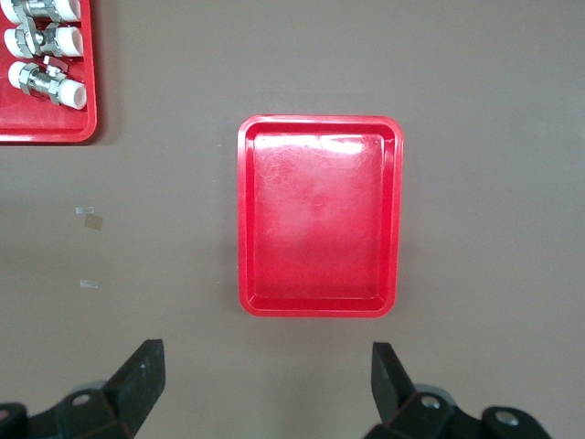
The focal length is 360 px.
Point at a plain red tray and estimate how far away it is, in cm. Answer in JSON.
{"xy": [320, 177], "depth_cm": 59.7}
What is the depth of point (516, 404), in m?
0.650
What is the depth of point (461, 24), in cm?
56.5
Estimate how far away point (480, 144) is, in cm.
58.9
